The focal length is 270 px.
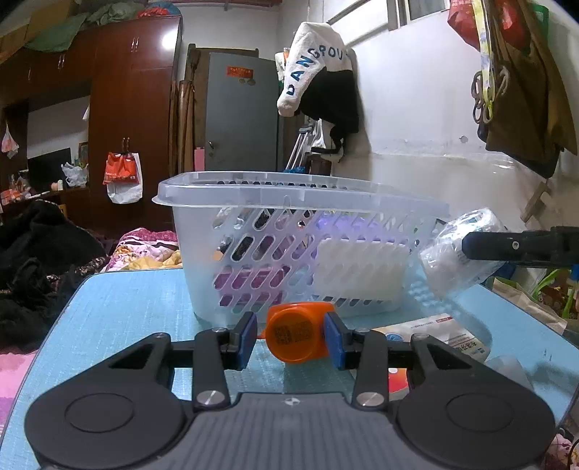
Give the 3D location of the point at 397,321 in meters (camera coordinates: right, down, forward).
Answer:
(0.118, 0.071, 0.275)

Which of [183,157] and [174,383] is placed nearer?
[174,383]

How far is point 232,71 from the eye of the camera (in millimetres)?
2231

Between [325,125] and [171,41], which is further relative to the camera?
[171,41]

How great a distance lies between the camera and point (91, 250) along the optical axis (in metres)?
1.026

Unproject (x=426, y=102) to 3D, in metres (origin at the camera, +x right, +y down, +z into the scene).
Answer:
(0.577, -0.653, 0.897)

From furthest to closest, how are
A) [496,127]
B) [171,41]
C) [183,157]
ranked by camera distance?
1. [183,157]
2. [171,41]
3. [496,127]

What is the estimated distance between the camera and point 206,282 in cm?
22.9

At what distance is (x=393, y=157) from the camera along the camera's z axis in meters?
1.161

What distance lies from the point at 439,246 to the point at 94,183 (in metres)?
2.616

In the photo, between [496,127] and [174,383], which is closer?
[174,383]

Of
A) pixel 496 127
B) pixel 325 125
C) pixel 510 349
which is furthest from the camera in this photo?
pixel 325 125

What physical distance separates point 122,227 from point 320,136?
73.70 inches

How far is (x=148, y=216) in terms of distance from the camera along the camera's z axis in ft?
7.152

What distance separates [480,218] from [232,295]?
8.51 inches

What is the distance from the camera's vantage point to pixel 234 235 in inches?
8.28

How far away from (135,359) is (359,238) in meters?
0.206

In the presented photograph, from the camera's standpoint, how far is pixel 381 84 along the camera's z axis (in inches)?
44.07

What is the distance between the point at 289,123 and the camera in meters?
2.549

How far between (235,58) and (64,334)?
2.942 meters

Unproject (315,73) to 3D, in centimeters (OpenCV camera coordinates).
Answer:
(12.2, -89.2, 108.7)

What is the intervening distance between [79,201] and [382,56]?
8.576 feet

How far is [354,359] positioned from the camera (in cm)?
10.5
